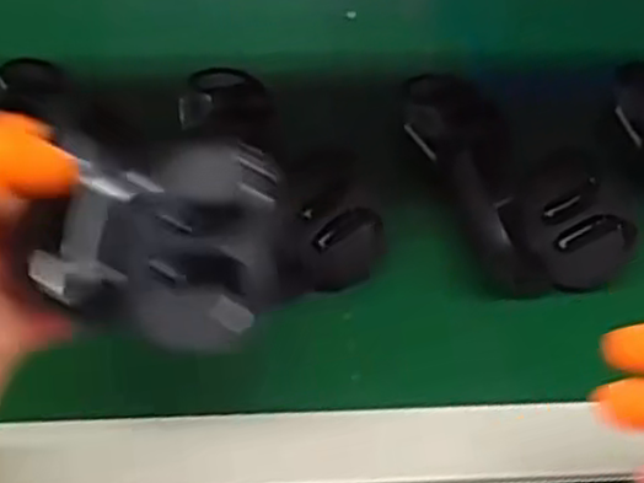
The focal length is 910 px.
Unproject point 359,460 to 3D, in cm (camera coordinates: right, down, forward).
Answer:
(1.8, 10.4, 42.7)

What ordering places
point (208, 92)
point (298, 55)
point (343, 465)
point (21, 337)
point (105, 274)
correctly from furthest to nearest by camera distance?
point (298, 55), point (208, 92), point (343, 465), point (105, 274), point (21, 337)

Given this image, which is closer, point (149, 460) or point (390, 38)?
point (149, 460)

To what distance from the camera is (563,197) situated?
1.773 ft

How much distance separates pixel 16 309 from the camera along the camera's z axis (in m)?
0.333

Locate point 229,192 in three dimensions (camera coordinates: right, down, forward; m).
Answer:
(-0.038, -0.020, 0.379)

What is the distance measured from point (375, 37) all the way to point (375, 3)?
0.037 meters

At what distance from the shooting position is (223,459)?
0.422m

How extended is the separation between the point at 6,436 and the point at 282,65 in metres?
0.341

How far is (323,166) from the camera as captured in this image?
55.3cm

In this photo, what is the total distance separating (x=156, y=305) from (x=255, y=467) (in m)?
0.102

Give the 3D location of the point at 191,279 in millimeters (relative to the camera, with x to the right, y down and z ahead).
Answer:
(-53, 16, 373)

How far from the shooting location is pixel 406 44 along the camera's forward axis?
66.5 centimetres

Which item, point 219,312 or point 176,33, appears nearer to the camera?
point 219,312

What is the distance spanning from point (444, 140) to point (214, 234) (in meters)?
0.232

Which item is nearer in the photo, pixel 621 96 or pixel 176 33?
pixel 621 96

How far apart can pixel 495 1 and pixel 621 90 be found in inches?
5.62

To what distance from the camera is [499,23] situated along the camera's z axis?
26.87 inches

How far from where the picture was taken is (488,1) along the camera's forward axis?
0.692 m

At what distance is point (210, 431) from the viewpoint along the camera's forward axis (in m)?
0.424

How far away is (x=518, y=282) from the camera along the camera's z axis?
49.0 centimetres

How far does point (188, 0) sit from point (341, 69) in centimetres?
13.4

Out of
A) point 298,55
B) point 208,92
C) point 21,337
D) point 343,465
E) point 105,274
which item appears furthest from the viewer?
point 298,55
